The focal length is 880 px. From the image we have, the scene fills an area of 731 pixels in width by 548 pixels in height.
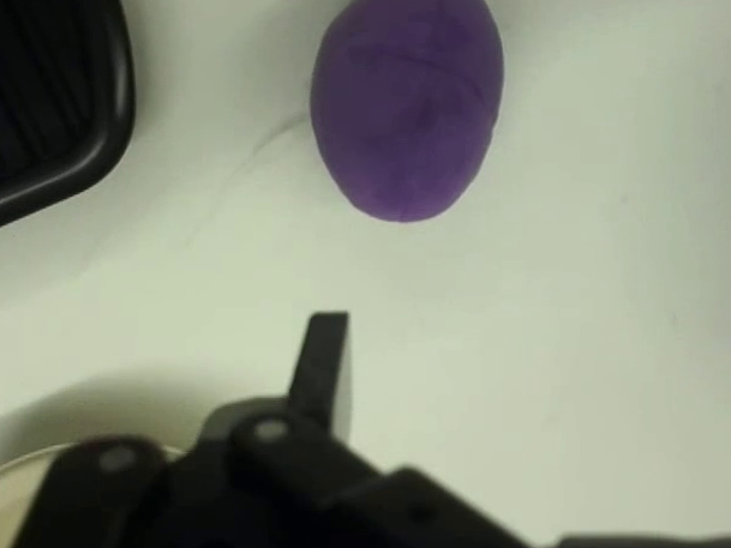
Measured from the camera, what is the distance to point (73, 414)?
0.37m

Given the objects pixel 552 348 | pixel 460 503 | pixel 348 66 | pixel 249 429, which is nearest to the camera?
pixel 460 503

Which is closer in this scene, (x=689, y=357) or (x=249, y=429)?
(x=249, y=429)

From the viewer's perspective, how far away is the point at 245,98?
34.3 cm

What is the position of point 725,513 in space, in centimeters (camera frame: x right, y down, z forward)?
(16.0, 10.7, 38.9)

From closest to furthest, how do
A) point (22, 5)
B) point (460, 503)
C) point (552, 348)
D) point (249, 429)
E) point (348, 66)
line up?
point (460, 503) → point (249, 429) → point (348, 66) → point (22, 5) → point (552, 348)

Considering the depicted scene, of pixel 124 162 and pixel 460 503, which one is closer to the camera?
pixel 460 503

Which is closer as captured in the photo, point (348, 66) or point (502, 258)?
point (348, 66)

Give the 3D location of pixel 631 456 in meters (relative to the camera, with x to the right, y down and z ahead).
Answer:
(0.116, 0.079, 0.382)

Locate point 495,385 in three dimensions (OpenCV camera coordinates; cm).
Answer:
(5.5, 4.7, 37.3)

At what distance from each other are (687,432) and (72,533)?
0.33 meters

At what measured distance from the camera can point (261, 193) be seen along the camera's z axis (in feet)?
1.16

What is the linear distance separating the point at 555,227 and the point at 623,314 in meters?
0.05

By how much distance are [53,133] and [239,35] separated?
3.14 inches

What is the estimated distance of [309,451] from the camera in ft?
0.37

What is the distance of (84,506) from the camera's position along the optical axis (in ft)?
0.34

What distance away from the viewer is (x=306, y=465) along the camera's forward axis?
0.11 meters

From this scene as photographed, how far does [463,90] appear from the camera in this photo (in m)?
0.29

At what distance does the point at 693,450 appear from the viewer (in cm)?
38.1

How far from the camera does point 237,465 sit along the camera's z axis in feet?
0.37

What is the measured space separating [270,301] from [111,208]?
2.86 inches

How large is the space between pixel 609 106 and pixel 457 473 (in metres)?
0.17

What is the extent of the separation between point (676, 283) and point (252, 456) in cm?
29.0
